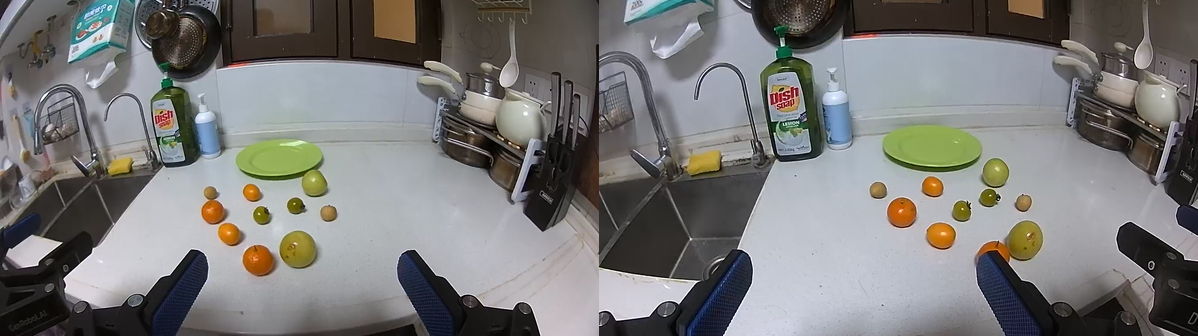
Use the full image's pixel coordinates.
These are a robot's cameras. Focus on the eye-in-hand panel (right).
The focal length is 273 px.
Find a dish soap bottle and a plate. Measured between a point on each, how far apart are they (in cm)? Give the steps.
Dish soap bottle: pixel (789, 114), depth ≈ 53.5 cm
Plate: pixel (931, 147), depth ≈ 59.9 cm
Gap in the image plane ≈ 31.3 cm
Depth gap = 59.9 - 53.5 = 6.4 cm
Straight-line distance = sqrt(gap in the image plane^2 + depth gap^2) = sqrt(31.3^2 + 6.4^2) = 31.9 cm
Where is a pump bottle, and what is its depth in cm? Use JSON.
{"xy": [835, 118], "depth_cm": 58.7}
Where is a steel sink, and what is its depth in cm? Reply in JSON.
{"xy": [646, 224], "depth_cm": 49.3}
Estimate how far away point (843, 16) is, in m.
0.544
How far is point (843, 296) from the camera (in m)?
0.280
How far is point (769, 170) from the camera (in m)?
0.595
